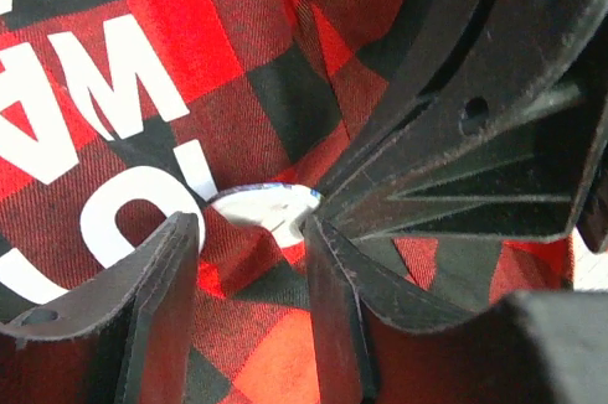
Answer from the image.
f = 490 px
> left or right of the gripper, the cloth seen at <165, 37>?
left
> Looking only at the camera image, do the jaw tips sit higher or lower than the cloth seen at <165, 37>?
lower
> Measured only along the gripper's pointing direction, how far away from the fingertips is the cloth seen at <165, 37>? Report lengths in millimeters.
59 millimeters
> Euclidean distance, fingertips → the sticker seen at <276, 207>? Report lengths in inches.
0.6 inches
